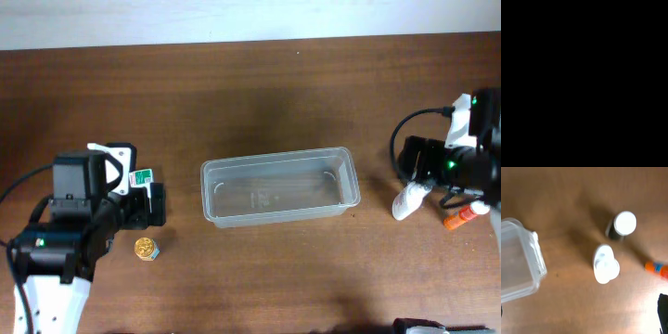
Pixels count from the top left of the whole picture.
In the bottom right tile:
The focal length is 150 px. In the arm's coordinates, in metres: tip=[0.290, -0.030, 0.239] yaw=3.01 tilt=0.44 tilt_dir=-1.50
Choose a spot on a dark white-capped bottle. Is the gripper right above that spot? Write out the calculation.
Dark white-capped bottle: at (621, 224)
Spot straight below the gripper: (584, 265)
Gap right in the picture ~ 0.058 m
Gap up in the picture ~ 0.073 m
Picture right, in the arm's axes = (cos(yaw), sin(yaw)) = (cos(3.01), sin(3.01)) = (-0.991, 0.131)
Picture up, in the arm's axes = (-sin(yaw), cos(yaw)) = (-0.131, -0.991)
Move = gap right * picture right + gap up * picture up = 0.058 * (-0.991, 0.131) + 0.073 * (-0.131, -0.991) = (-0.067, -0.065) m
Goal = tip + move = (0.290, -0.030) + (-0.067, -0.065) = (0.223, -0.095) m
Length of the move = sqrt((-0.067)**2 + (-0.065)**2) = 0.093 m
Lined up (within 0.02 m)? 0.093 >= 0.02, so no
